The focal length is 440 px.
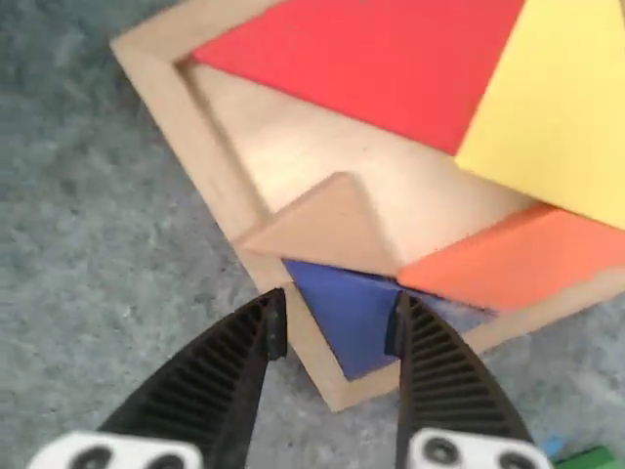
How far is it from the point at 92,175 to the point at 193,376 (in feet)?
0.206

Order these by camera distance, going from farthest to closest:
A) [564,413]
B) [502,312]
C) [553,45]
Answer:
[564,413] > [502,312] > [553,45]

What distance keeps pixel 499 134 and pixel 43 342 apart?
5.64 inches

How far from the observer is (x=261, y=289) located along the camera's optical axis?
0.127 meters

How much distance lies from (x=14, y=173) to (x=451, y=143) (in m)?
0.114

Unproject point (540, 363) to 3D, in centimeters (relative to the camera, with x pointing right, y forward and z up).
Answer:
(7.5, 15.1, -4.4)

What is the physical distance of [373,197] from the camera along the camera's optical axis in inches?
4.85

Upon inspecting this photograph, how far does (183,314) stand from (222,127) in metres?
0.058

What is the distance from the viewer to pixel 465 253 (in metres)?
0.125

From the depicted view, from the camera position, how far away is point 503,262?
12.6 cm

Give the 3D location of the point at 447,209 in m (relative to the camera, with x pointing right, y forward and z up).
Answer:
(0.036, 0.126, 0.007)

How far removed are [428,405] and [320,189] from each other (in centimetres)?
5.8

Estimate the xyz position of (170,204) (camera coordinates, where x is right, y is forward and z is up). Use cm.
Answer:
(-4.2, 12.2, 0.8)

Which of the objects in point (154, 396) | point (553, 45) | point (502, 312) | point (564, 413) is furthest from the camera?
point (564, 413)

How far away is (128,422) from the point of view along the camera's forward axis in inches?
3.07

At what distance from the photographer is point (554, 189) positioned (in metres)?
0.118

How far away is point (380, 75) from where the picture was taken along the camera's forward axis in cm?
10.4

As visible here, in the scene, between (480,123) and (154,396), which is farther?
(480,123)

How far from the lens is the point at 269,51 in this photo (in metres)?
0.101

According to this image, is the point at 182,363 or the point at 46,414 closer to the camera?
the point at 182,363

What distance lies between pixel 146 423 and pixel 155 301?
0.057m

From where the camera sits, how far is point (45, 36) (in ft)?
0.344
